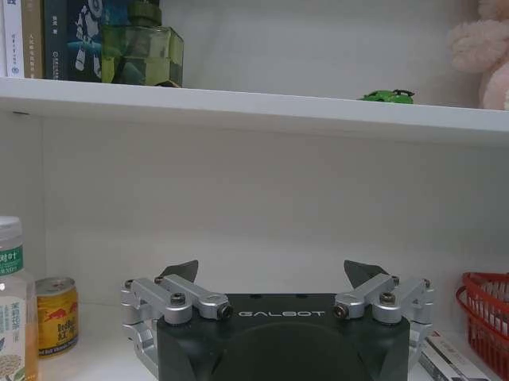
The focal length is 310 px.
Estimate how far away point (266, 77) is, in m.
0.504
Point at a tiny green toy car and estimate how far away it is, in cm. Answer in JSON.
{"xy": [380, 95], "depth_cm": 33.5}
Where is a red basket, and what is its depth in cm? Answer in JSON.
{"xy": [485, 303], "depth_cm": 45.7}
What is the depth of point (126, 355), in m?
0.435
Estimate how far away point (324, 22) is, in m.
0.490
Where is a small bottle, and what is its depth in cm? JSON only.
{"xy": [18, 298], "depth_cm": 33.8}
